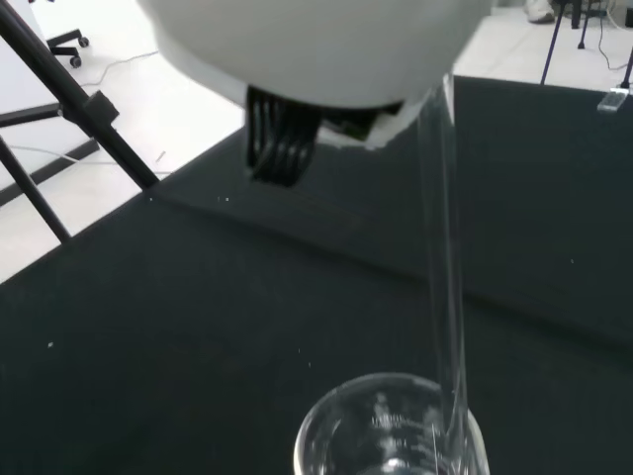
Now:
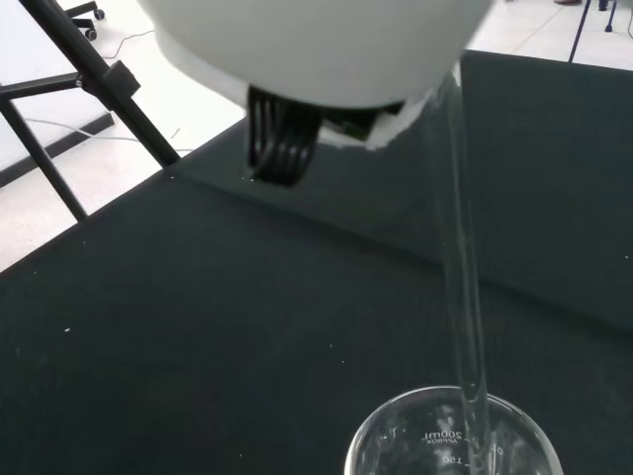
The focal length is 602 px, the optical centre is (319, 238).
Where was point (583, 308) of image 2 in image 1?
[530, 309]
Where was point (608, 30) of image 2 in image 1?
[581, 47]
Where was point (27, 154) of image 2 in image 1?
[12, 181]
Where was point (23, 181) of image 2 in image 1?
[7, 208]
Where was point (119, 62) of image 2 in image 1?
[98, 92]
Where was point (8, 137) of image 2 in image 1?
out of view
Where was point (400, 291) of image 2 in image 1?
[364, 299]
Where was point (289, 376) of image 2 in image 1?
[260, 380]
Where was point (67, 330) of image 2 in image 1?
[51, 345]
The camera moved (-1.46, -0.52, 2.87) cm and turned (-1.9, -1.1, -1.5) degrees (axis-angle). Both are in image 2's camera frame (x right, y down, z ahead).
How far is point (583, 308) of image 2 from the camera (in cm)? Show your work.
Same point in image 1: (530, 309)
Lens distortion: small
With the camera's turn undone = (530, 309) rotated by (1.9, 1.1, 1.5) degrees = (541, 295)
Parallax in x = 541 - 583 = -42 px
Pixels from centre = 541 - 319 = 222 px
Depth = (focal length * move right - pixels from centre * move ahead) / parallax = (602 * (-1.46) - 222 * 2.87) / (-42) = (-878.92 - 637.14) / (-42) = -1516.06 / (-42) = 36.1 cm
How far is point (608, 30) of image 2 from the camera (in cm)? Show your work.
Same point in image 1: (581, 47)
Lens distortion: small
With the camera's turn undone = (581, 47) rotated by (1.9, 1.1, 1.5) degrees = (603, 30)
Parallax in x = 603 - 608 = -5 px, too small to triangulate
Depth by eye ≈ 245.4 cm
